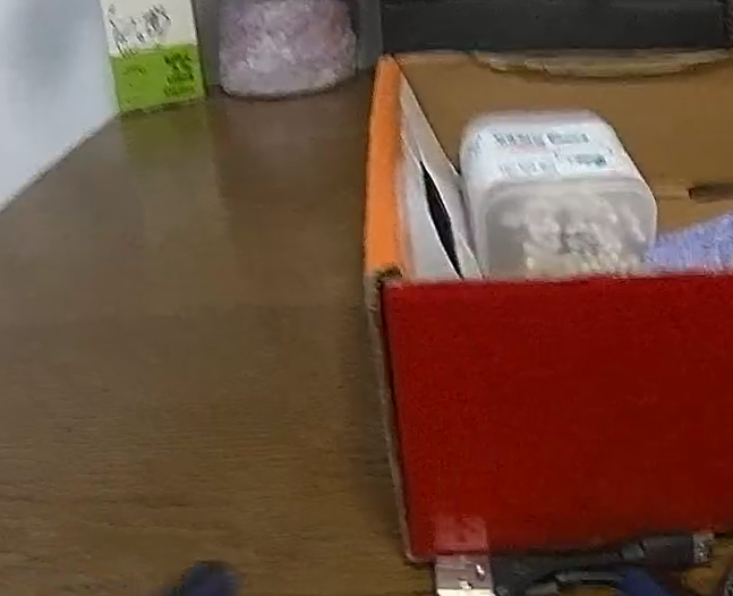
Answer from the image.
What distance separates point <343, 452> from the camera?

23.0 cm

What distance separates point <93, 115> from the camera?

77.3 cm

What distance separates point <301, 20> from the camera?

61.4 cm

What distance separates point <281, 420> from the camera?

24.6 cm

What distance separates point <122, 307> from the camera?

33.0 cm

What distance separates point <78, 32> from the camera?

73.8 cm

